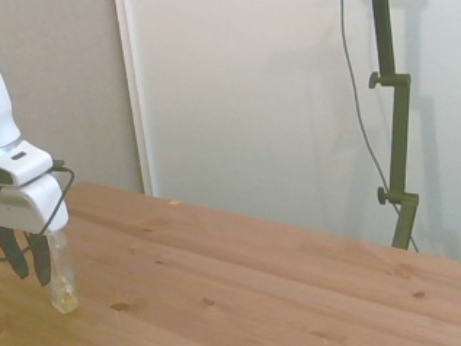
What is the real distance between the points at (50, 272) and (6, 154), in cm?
19.1
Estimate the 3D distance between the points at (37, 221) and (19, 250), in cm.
13.4
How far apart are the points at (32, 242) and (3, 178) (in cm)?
11.3
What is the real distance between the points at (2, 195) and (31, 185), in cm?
7.5
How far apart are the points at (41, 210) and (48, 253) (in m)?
0.107
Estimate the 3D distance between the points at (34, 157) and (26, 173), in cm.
3.2
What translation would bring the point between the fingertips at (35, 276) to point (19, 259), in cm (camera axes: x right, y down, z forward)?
-2.7, -2.3, 1.4
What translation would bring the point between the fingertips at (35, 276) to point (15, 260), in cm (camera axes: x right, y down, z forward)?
-3.2, -2.2, 0.8
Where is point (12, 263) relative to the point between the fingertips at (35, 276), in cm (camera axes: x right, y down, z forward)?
-3.6, -1.9, 0.4
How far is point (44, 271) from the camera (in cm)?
81.7
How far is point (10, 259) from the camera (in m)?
0.857
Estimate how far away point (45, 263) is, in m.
0.817
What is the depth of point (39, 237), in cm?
79.7
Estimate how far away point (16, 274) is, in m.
0.865
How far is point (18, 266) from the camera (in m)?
0.867
